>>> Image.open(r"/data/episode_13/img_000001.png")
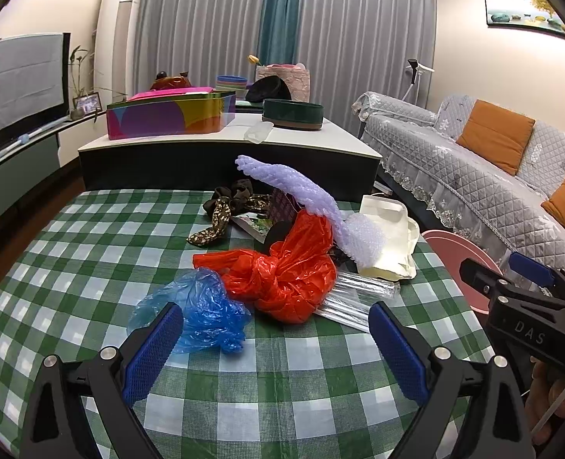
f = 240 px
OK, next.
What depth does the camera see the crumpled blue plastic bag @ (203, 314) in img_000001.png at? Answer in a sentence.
Measured from the camera, the crumpled blue plastic bag @ (203, 314) in img_000001.png is 17.2 centimetres away.
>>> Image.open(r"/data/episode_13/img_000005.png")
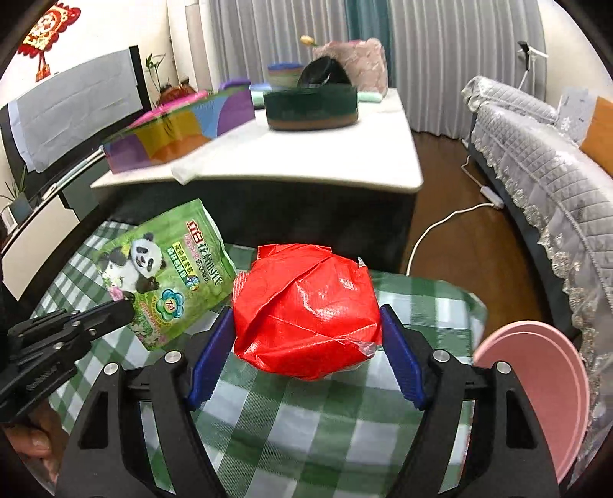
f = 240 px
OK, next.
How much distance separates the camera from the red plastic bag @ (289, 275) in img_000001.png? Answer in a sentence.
The z-distance from the camera to the red plastic bag @ (289, 275) in img_000001.png is 19.6 centimetres.
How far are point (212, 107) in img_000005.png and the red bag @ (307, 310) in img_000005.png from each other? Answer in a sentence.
The actual distance between point (212, 107) in img_000005.png and the red bag @ (307, 310) in img_000005.png is close to 35.7 centimetres.
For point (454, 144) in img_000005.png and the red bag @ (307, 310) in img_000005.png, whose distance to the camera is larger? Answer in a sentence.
Comparing the red bag @ (307, 310) in img_000005.png and point (454, 144) in img_000005.png, the more distant object is point (454, 144) in img_000005.png.
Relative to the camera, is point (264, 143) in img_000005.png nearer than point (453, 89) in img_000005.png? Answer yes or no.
Yes.
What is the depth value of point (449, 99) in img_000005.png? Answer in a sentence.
The depth at point (449, 99) in img_000005.png is 132.6 centimetres.
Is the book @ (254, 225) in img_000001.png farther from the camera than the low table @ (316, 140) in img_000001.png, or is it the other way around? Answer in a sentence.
For the book @ (254, 225) in img_000001.png versus the low table @ (316, 140) in img_000001.png, the deeper object is the low table.
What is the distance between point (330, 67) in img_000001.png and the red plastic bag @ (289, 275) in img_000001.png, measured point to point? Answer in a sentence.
The vector from point (330, 67) in img_000001.png to the red plastic bag @ (289, 275) in img_000001.png has a length of 225.7 centimetres.
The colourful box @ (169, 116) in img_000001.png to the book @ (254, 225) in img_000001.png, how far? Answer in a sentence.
The actual distance between the colourful box @ (169, 116) in img_000001.png and the book @ (254, 225) in img_000001.png is close to 26.2 centimetres.
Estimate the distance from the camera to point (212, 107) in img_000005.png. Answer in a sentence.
Measured from the camera, point (212, 107) in img_000005.png is 30.3 centimetres away.
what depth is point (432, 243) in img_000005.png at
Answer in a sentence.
The distance from the camera to point (432, 243) in img_000005.png is 69.0 centimetres.
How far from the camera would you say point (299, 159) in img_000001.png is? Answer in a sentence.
The distance between the lens and point (299, 159) in img_000001.png is 38.5 centimetres.
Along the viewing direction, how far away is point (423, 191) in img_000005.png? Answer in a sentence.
The distance between the lens and point (423, 191) in img_000005.png is 93.1 centimetres.
